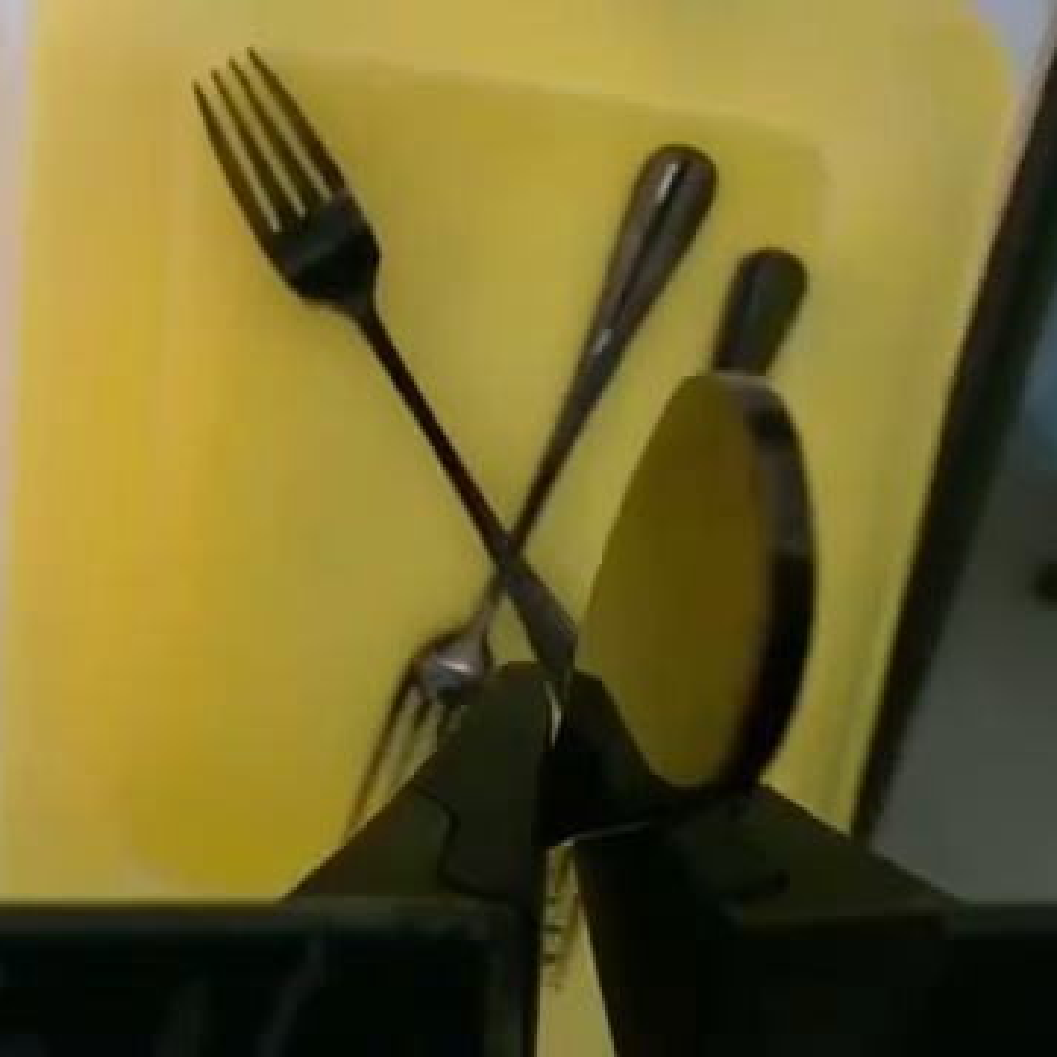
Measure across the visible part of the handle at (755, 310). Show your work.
Real span ≈ 1.8 cm
Opposite edges: (725, 303), (793, 320)
Span in pixels = √((793 - 725)² + (320 - 303)²) = 70 px
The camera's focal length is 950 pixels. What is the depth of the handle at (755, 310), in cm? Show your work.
Distance from the camera = focal length × real span / span in pixels = 950 × 1.8 / 70 = 24.4 cm
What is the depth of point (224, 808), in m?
0.28
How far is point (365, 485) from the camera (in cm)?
25.7
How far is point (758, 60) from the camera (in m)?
0.24
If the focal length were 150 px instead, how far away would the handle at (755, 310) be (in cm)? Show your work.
Distance from the camera = focal length × real span / span in pixels = 150 × 1.8 / 70 = 3.9 cm
